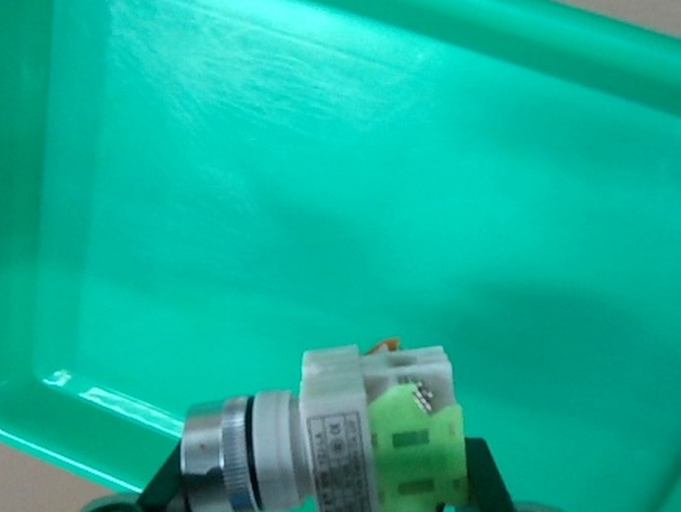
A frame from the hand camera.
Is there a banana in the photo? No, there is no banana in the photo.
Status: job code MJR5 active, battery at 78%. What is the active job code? MJR5
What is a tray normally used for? A tray is normally used for holding or carrying items together.
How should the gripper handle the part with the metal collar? Hold it firmly by its solid body and avoid pressing on the exposed screws or terminals.
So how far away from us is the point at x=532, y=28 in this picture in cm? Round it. 18
